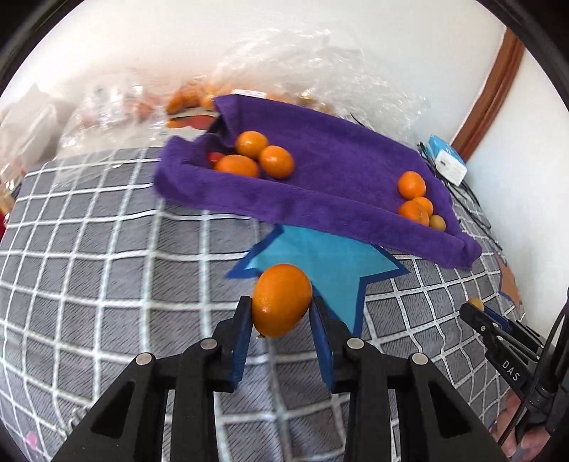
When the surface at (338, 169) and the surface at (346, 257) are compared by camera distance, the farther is the surface at (338, 169).
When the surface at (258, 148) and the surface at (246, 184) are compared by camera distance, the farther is the surface at (258, 148).
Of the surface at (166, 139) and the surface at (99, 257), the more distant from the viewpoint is the surface at (166, 139).
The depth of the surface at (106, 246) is 5.5 in.
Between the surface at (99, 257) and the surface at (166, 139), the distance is 7.1 in.
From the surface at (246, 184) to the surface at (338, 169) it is 5.7 in.
